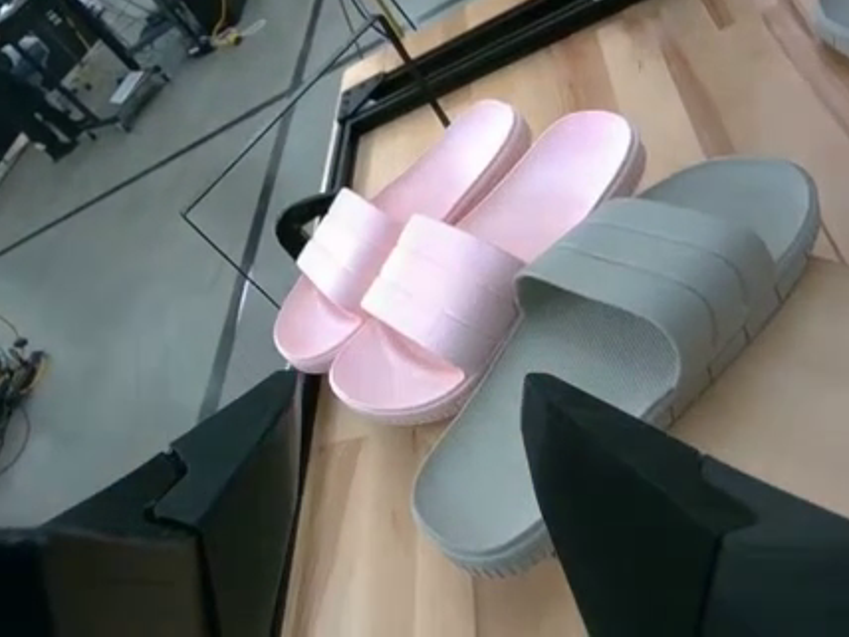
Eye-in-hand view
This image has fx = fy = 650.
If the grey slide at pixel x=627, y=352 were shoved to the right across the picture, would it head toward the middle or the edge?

The edge

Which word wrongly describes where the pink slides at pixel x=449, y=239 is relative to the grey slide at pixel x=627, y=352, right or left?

Right

